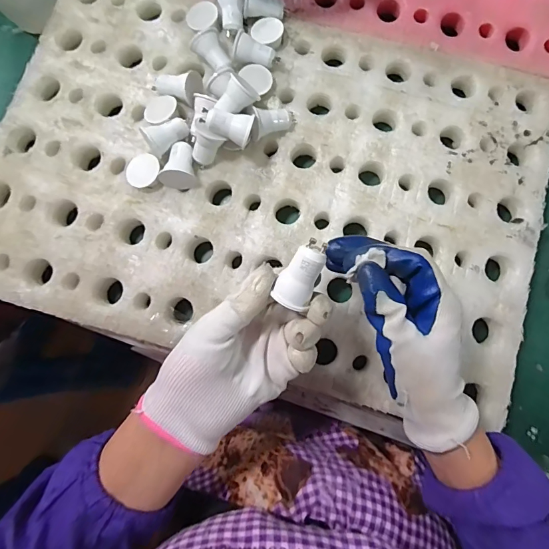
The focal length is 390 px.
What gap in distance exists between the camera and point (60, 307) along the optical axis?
0.398 m

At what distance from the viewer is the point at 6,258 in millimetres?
407

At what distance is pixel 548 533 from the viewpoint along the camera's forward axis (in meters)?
0.279

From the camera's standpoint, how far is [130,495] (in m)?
0.298

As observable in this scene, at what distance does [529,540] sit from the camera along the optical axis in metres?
0.279

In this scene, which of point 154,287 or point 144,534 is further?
point 154,287

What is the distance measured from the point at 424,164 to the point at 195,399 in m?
0.293

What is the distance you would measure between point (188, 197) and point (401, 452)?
0.338 metres

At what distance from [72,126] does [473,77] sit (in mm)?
431

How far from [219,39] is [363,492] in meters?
0.452

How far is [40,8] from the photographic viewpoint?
44.2 centimetres

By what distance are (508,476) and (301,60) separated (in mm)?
413

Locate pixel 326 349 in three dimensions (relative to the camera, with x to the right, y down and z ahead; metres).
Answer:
(0.053, 0.068, 0.380)

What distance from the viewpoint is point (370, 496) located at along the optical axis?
33.8cm

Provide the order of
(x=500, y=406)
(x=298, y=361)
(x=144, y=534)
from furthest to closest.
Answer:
(x=500, y=406)
(x=144, y=534)
(x=298, y=361)

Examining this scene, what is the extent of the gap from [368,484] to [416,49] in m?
0.424

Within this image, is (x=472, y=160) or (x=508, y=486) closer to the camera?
(x=508, y=486)

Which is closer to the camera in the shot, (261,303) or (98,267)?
(261,303)

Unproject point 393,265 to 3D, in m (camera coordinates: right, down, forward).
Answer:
(0.087, -0.008, 0.270)

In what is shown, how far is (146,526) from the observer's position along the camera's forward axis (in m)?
0.301

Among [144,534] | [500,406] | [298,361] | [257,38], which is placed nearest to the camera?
[298,361]

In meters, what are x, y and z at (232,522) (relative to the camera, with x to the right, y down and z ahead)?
(-0.024, 0.163, 0.291)

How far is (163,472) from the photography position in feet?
0.961
